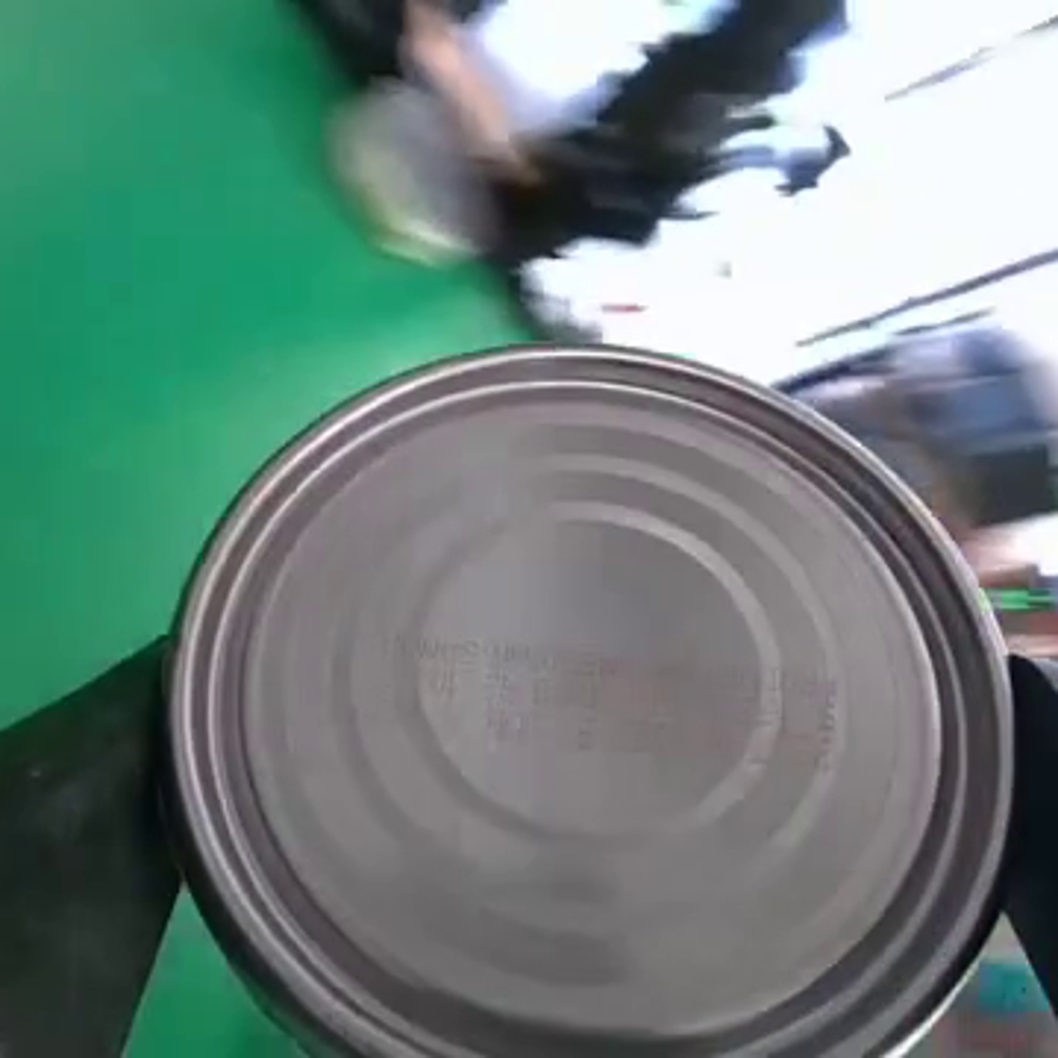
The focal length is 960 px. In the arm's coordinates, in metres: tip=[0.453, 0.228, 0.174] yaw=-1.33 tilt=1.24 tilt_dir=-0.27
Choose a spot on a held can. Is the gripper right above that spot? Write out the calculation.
Held can: pixel (592, 700)
Where the gripper would land: (601, 694)
Gap right in the picture ≈ -0.012 m
Gap up in the picture ≈ -0.007 m
Picture right, in the arm's axes = (cos(yaw), sin(yaw)) = (cos(-1.33), sin(-1.33)) = (0.238, -0.971)
Picture up, in the arm's axes = (-sin(yaw), cos(yaw)) = (0.971, 0.238)
Move = gap right × picture right + gap up × picture up = -0.012 × (0.238, -0.971) + (-0.007) × (0.971, 0.238) = (-0.010, 0.010) m
New position = tip + move = (0.453, 0.228) + (-0.010, 0.010) = (0.443, 0.238) m
Distance to move = √((-0.010)² + 0.010²) = 0.014 m
Lined up (within 0.02 m)? 0.014 < 0.02, so yes
